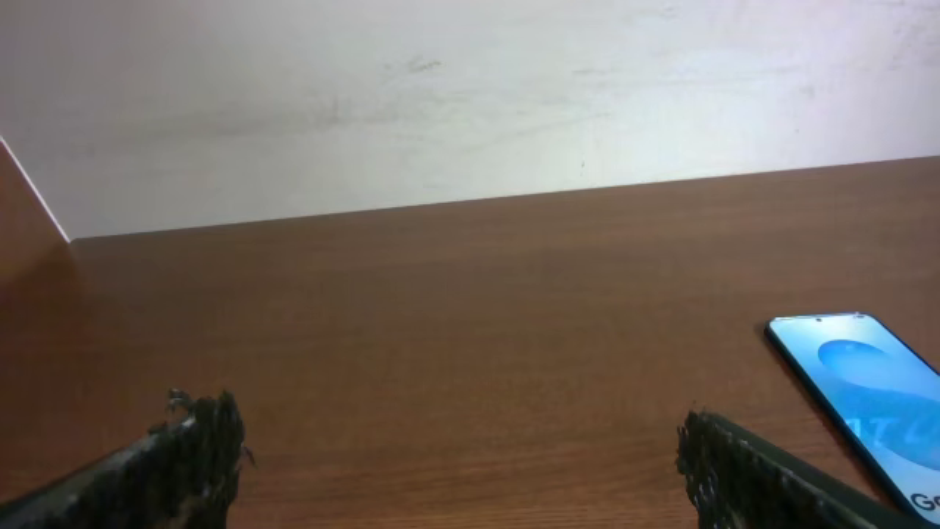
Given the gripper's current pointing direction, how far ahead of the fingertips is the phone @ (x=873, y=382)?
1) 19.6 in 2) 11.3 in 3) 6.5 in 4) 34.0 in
3

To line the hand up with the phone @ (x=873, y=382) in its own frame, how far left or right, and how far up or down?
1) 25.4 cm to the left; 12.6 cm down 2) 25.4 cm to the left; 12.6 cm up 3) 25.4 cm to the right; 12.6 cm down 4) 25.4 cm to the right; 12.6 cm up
3

